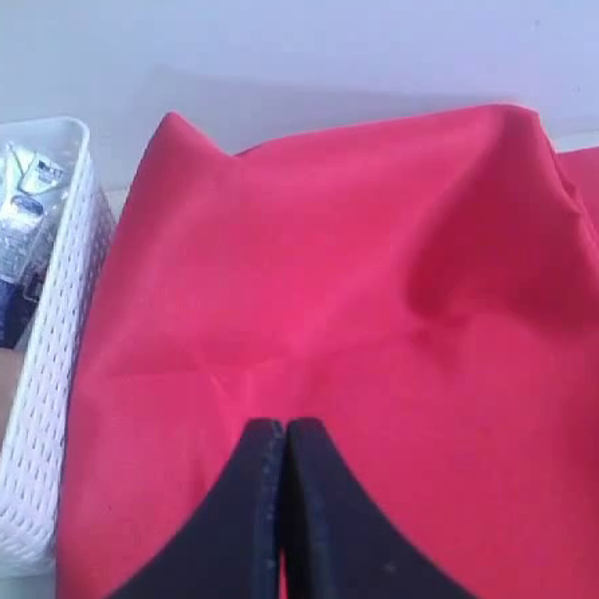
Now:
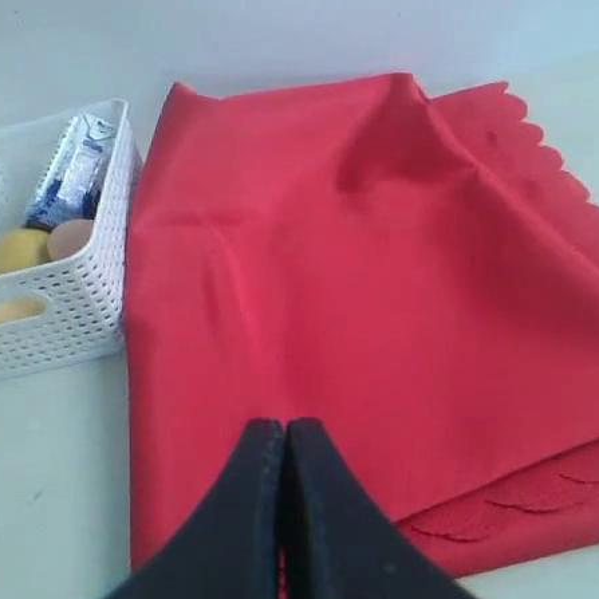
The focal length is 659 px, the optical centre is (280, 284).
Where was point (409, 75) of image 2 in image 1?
[532, 116]
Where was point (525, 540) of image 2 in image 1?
out of view
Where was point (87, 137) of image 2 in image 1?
[19, 191]
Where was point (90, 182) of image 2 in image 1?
[21, 267]
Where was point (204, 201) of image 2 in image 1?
[199, 329]
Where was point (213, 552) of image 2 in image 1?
on the gripper
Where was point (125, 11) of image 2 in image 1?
out of view
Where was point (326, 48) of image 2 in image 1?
[410, 59]
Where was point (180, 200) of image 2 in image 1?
[161, 327]
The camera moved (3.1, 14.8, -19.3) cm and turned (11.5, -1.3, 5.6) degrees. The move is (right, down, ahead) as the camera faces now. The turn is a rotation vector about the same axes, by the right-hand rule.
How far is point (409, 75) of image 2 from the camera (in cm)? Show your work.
In image 1: (532, 116)
Lens distortion: small
Without the rotation = (532, 116) rotated by (-11.5, 1.3, -5.6) degrees = (530, 227)
Parallax in y = 227 - 75 = 152 px
Pixels from centre = 227 - 284 = -57 px
Depth = (focal length · move down - pixels from centre · move ahead) / parallax = (659 · 14.8 - (-57) · (-19.3)) / 152 = (9753.2 - 1100.1) / 152 = 8653.1 / 152 = 56.9 cm
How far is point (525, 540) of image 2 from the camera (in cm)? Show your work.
In image 1: out of view, so can't triangulate
Depth ≈ 28.9 cm
